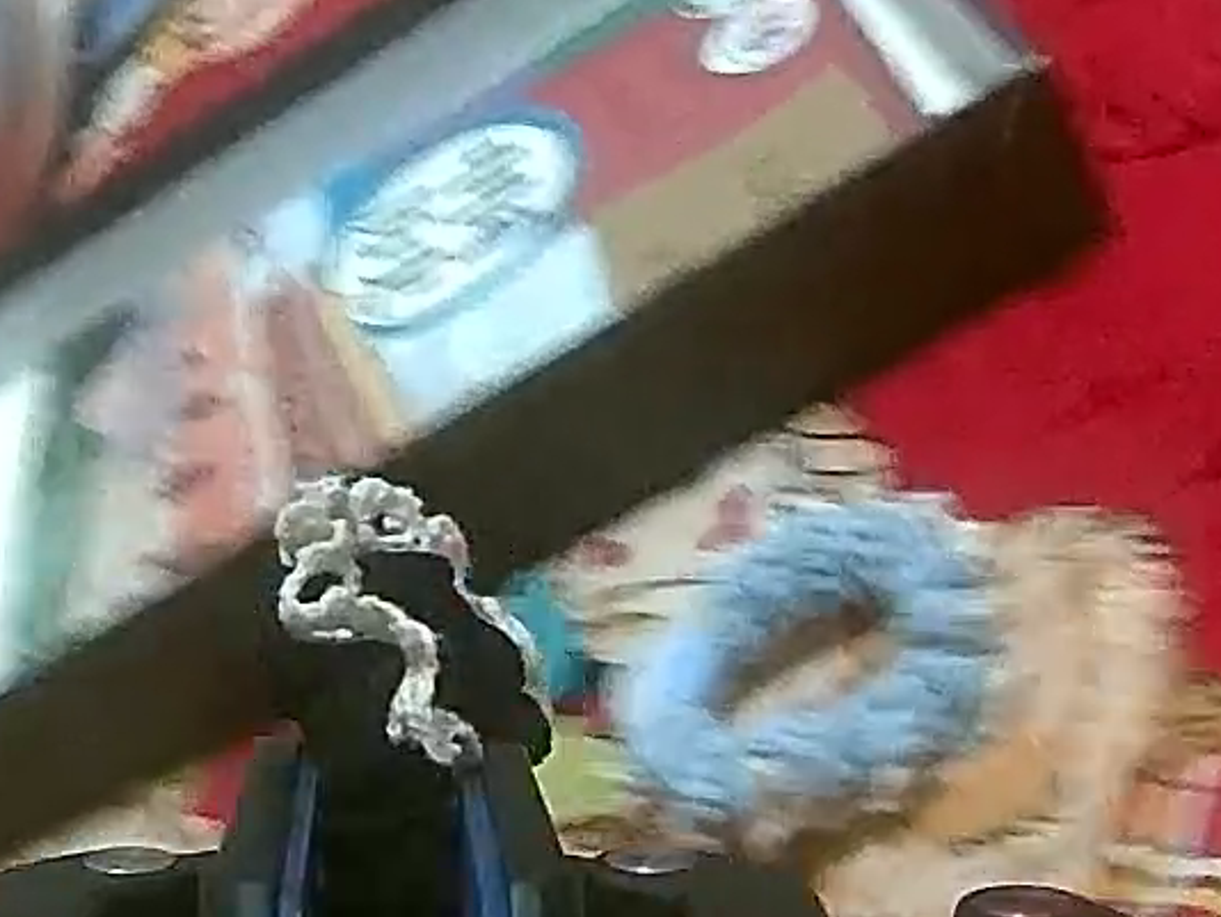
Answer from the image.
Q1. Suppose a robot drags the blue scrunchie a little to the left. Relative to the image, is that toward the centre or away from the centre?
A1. toward the centre

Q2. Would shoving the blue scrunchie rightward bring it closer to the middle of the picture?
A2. no

